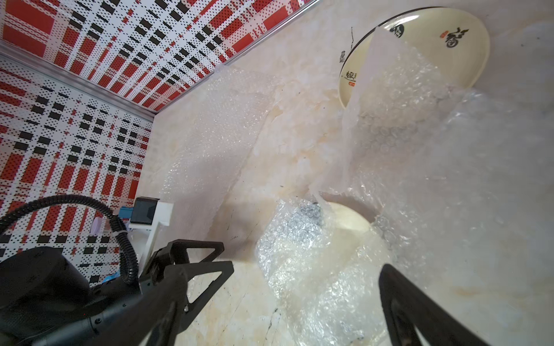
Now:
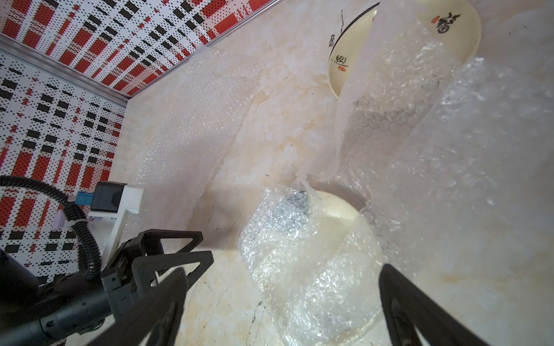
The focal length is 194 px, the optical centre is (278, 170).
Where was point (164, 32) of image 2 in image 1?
[187, 54]
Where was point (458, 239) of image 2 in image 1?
[471, 253]
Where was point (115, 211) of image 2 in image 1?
[150, 223]
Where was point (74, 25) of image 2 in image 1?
[111, 53]
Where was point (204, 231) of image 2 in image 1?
[225, 241]
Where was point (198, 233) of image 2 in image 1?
[220, 243]
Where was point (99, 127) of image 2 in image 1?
[129, 141]
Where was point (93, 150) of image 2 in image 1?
[124, 162]
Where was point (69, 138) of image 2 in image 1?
[105, 152]
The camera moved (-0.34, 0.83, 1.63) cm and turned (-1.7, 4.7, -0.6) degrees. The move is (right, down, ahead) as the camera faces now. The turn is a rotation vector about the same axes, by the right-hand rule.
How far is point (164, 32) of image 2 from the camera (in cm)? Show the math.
Match in image 1: (187, 54)
Lens distortion: small, but non-square pixels can throw off triangulation
Depth ~ 53.0 cm
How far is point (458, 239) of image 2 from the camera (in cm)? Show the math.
Match in image 1: (471, 253)
Lens distortion: small
Without the rotation = (471, 253) rotated by (1.7, -4.7, 0.6) degrees = (439, 242)
Shift in x = 439 - 458 = -19 px
Pixels from centre = 439 - 278 = 161 px
Depth = (focal length * move right - pixels from centre * move ahead) / shift = (194 * (-0.34) - 161 * 1.63) / (-19) = (-65.96 - 262.43) / (-19) = -328.39 / (-19) = 17.3 cm
